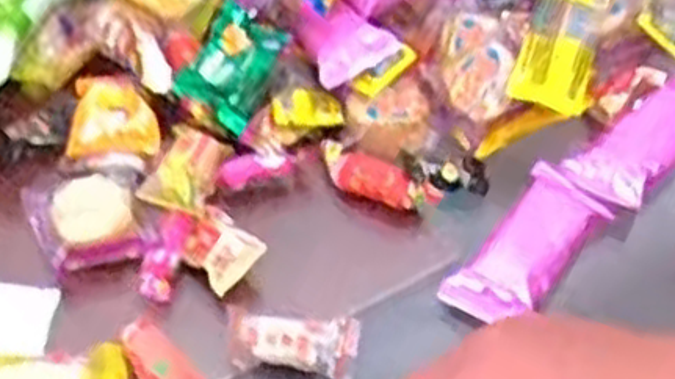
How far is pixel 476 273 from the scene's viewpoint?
0.511 metres

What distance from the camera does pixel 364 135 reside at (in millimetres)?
563

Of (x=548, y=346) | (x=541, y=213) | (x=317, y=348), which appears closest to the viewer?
(x=548, y=346)

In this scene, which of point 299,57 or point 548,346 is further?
point 299,57

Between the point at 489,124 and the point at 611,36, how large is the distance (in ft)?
0.276

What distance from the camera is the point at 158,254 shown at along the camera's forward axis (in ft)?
1.684

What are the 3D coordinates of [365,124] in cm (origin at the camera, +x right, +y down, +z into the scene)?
(1.4, -3.3, 56.3)

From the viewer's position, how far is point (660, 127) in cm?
56.5

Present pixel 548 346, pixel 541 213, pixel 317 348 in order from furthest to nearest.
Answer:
pixel 541 213, pixel 317 348, pixel 548 346

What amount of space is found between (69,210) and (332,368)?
148mm

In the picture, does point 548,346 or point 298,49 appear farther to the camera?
point 298,49

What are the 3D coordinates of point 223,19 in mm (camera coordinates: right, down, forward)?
(-59, -88, 565)

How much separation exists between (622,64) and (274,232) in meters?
0.205

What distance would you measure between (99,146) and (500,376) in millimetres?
258

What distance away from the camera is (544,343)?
394mm

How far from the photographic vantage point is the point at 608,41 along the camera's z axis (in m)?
0.586

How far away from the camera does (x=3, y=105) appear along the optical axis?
56.8cm

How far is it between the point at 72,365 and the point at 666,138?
0.314m

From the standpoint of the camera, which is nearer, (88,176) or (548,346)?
(548,346)

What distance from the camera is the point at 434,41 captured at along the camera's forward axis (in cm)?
62.1

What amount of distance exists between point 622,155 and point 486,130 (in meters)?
0.069

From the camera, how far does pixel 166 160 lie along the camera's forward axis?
0.546 meters

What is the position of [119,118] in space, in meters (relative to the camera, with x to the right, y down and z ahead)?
(-0.112, -0.037, 0.557)
